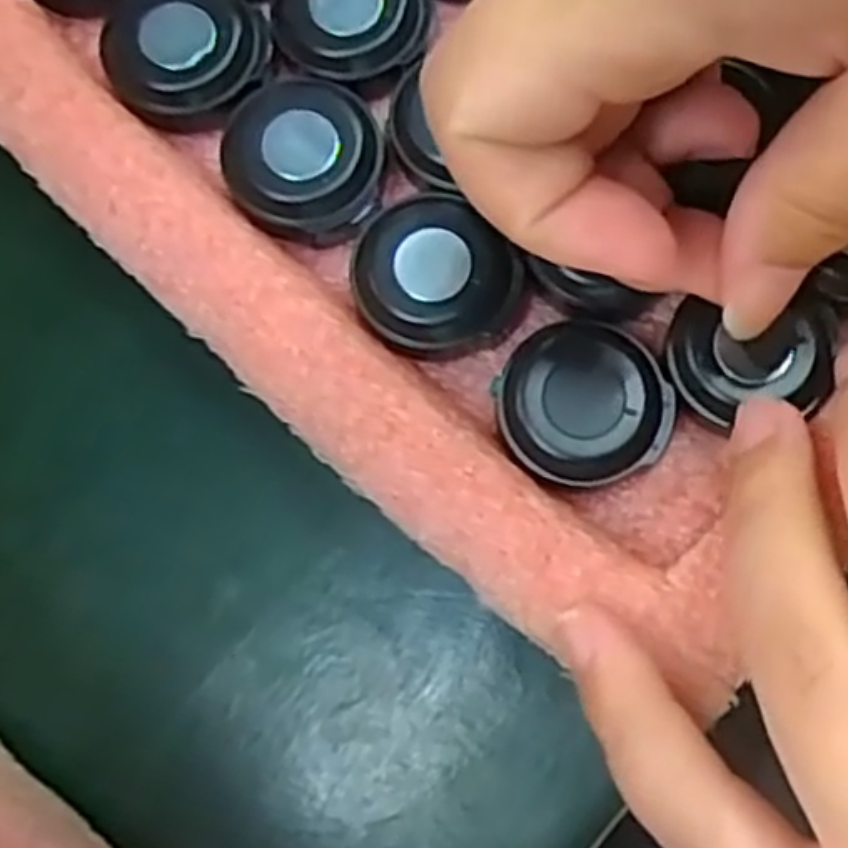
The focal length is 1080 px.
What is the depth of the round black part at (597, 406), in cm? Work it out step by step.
Opposite edges: (494, 404), (677, 404)
True span ≈ 3.2 cm
Span in the image = 677 - 494 = 183 px
Distance = focal length × true span / span in the image = 1080 × 3.2 / 183 = 18.9 cm
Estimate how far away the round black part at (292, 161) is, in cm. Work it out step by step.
Opposite edges: (302, 77), (303, 245)
True span ≈ 3.1 cm
Span in the image = √((303 - 302)² + (245 - 77)²) = 168 px
Distance = focal length × true span / span in the image = 1080 × 3.1 / 168 = 19.9 cm
